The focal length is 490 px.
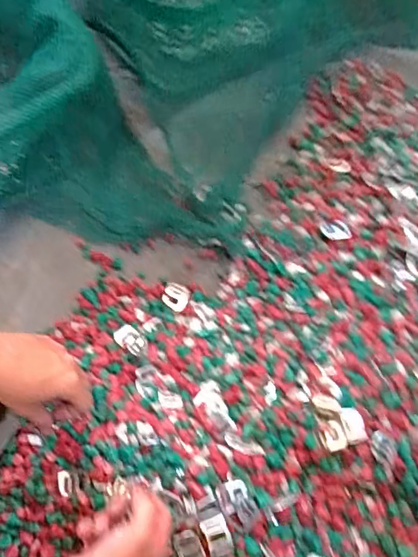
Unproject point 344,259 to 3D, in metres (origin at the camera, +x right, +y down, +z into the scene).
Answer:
(0.171, -0.015, 0.643)

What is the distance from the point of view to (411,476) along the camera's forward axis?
491 mm

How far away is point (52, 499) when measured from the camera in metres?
0.453

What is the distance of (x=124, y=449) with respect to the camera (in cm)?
45.2

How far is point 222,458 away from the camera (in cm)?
47.4

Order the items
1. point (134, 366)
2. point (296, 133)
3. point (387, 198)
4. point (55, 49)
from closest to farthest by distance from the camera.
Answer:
point (134, 366) → point (55, 49) → point (387, 198) → point (296, 133)

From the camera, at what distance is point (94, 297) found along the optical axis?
605 millimetres

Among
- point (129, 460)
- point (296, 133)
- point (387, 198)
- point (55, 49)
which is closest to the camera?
point (129, 460)

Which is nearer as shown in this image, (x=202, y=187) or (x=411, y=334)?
(x=411, y=334)

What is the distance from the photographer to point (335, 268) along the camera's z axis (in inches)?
25.01

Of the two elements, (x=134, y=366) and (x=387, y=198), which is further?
(x=387, y=198)

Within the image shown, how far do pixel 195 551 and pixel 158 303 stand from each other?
0.977 ft

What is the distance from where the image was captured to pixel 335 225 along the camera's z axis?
68.1cm

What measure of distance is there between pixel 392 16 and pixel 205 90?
34.3cm

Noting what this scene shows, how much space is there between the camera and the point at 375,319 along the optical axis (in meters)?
0.567

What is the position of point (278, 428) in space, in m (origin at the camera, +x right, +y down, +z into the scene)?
(0.073, 0.165, 0.501)

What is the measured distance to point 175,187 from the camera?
684 millimetres

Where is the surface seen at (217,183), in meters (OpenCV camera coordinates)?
(0.010, -0.123, 0.722)

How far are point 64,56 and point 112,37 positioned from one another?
0.174 meters

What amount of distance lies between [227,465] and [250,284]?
242 mm

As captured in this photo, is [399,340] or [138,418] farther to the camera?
[399,340]

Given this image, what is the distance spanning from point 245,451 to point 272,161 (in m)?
0.455

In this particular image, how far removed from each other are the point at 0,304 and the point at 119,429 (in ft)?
0.796
